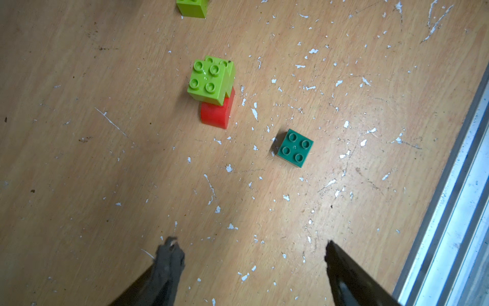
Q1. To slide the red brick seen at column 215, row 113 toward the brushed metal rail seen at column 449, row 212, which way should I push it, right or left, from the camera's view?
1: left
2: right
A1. 2

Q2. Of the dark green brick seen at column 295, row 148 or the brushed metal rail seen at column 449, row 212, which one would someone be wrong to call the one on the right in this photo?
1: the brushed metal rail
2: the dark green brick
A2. 2

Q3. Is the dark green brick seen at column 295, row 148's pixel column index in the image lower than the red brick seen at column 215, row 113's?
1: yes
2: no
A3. 2

